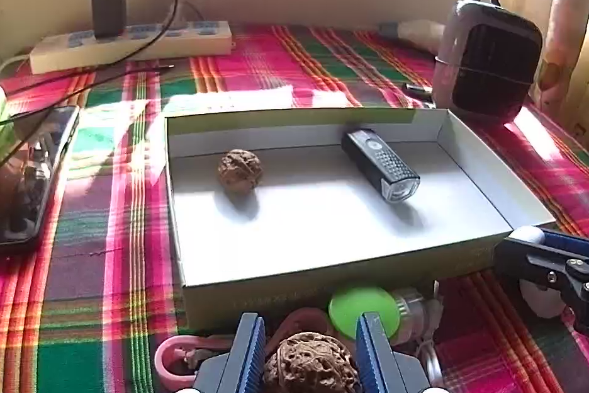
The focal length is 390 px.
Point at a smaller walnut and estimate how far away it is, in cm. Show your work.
Location: (238, 170)
Edge pixels: (217, 170), (262, 170)
Size in pixels = 262 − 217 = 45 px
Actual size ≈ 2.9 cm
Distance from the camera = focal length × actual size ÷ size in pixels = 390 × 2.9 ÷ 45 = 25.1 cm
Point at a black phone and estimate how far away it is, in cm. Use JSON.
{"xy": [3, 210], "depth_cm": 19.7}
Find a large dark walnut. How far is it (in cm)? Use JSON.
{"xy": [311, 375], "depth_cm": 9.4}
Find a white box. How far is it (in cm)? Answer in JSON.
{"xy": [314, 230], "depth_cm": 23.7}
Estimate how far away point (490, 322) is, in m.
0.207
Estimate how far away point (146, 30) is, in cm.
40.8
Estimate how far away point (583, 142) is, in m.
0.824
